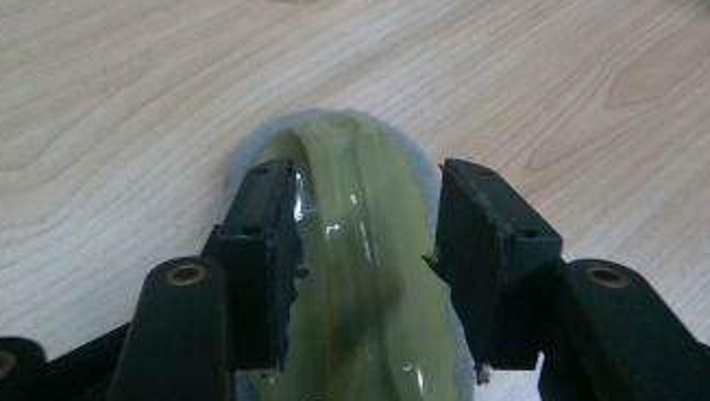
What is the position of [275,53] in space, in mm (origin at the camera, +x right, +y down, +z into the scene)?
(-37, -68, 212)

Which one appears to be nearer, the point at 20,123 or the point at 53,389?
the point at 53,389

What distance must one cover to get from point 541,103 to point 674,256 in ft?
0.277

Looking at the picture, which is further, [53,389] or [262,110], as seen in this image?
[262,110]

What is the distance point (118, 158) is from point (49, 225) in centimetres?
3.6

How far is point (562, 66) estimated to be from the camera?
0.235 m

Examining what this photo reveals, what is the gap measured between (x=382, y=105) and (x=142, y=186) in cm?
10.7

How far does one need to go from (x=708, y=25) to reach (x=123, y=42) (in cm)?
30.2

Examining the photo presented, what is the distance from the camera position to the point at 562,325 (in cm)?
7.4

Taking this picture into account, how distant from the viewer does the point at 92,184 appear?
0.582ft

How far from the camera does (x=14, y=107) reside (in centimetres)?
18.4

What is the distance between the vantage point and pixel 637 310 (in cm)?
6.7

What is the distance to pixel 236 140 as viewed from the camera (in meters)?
0.194

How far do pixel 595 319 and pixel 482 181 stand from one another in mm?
37

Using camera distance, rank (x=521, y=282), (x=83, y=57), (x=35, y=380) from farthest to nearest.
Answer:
(x=83, y=57) → (x=521, y=282) → (x=35, y=380)

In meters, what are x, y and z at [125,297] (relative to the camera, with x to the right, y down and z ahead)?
(-0.083, 0.035, 0.165)

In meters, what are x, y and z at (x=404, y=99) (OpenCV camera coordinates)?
(0.022, -0.046, 0.213)

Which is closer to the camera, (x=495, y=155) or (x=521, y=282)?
(x=521, y=282)

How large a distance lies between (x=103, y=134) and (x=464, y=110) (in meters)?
0.157

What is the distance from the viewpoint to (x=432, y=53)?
8.88 inches

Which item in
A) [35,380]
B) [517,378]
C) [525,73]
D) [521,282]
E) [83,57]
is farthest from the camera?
[525,73]

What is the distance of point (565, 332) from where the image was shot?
0.240ft

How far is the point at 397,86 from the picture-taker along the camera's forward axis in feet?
0.707
